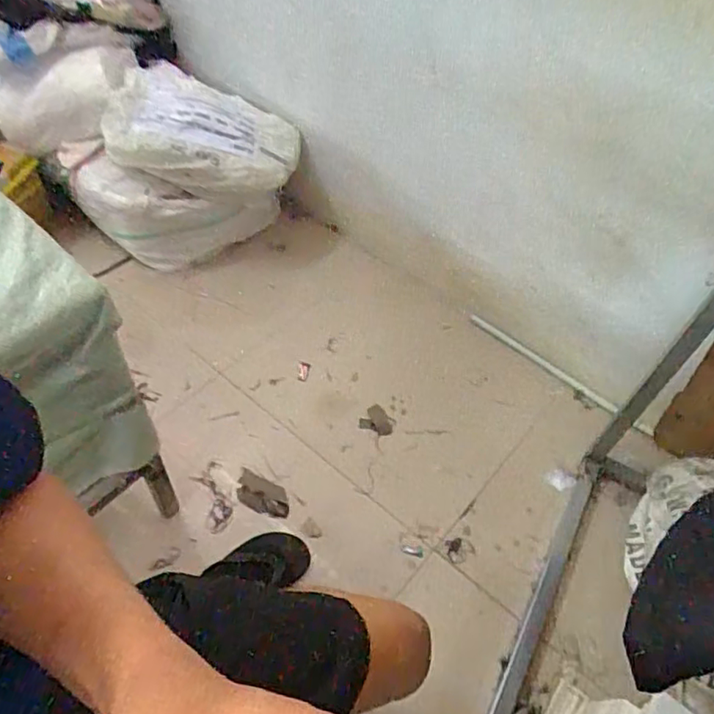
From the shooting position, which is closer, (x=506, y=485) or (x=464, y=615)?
(x=464, y=615)

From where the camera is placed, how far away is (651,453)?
1.16 meters

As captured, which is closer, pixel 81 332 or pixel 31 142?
pixel 81 332

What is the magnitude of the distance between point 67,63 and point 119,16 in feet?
0.51

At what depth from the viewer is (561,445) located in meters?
1.20

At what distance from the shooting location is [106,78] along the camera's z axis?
128.6cm

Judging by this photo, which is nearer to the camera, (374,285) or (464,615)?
(464,615)

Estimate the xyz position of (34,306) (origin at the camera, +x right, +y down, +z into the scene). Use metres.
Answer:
(-0.336, -0.053, 0.608)

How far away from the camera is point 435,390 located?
4.127 feet

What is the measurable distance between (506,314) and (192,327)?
2.347 feet

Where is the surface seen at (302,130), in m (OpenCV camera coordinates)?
(-0.131, -0.548, 1.401)

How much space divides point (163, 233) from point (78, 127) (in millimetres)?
291

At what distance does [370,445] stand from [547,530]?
37.0 cm

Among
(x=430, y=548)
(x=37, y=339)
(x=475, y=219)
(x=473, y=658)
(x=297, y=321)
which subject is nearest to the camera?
(x=37, y=339)

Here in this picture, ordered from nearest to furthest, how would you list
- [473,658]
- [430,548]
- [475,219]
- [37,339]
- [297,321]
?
[37,339]
[473,658]
[430,548]
[475,219]
[297,321]

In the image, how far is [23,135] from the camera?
131.2 centimetres

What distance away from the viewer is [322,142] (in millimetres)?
1387

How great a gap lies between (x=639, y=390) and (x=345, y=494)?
596mm

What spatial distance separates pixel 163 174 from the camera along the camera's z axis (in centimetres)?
126.1

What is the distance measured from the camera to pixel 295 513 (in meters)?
1.07

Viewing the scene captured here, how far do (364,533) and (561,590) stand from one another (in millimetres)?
361

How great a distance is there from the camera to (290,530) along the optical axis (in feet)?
3.45

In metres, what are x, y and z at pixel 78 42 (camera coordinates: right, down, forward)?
(-0.603, -0.682, 1.263)
